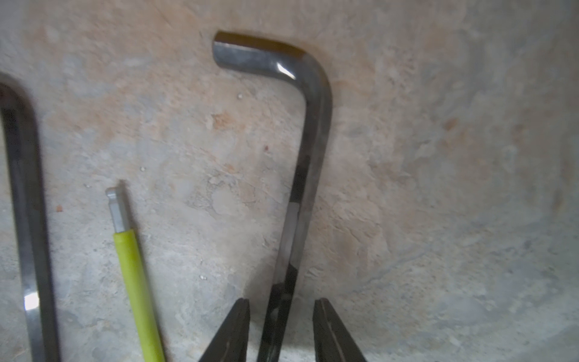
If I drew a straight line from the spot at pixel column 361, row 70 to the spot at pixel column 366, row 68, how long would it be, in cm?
0.2 centimetres.

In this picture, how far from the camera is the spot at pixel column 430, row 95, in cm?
8.1 centimetres.

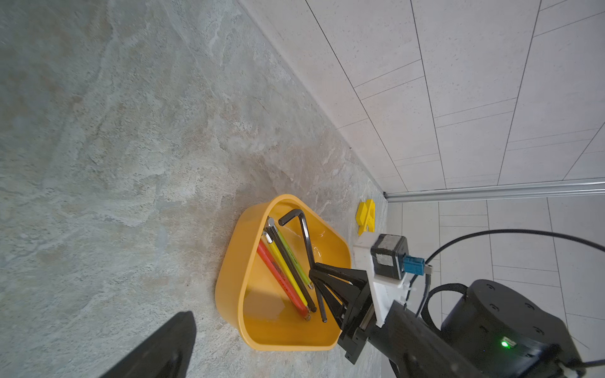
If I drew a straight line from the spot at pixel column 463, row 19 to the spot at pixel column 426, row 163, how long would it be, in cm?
39.6 centimetres.

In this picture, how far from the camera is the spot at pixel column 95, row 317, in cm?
16.8 centimetres.

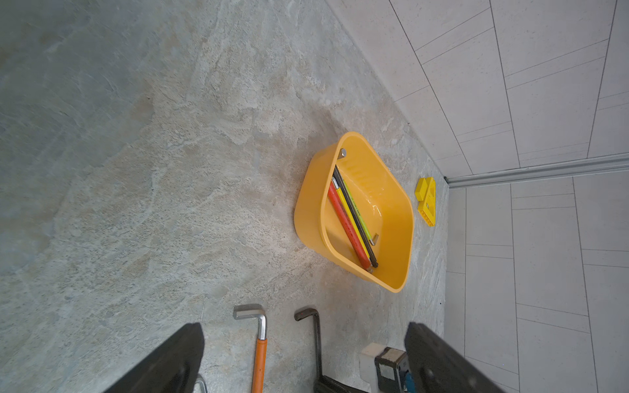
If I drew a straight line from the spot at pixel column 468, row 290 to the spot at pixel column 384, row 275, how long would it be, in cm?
54.1 centimetres.

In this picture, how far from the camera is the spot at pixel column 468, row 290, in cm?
72.3 centimetres.

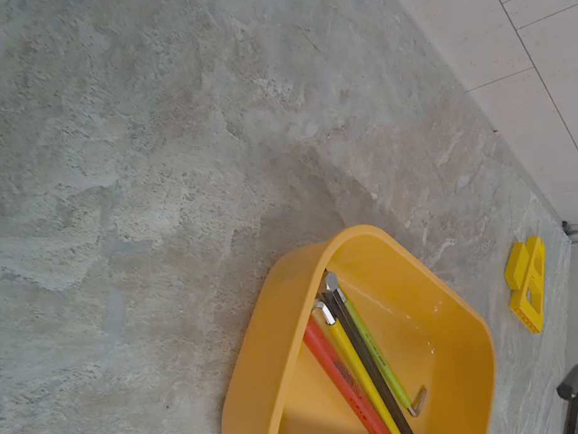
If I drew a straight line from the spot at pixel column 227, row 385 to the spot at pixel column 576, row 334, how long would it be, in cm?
75.1 centimetres.

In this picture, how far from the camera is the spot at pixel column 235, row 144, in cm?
27.9 centimetres.

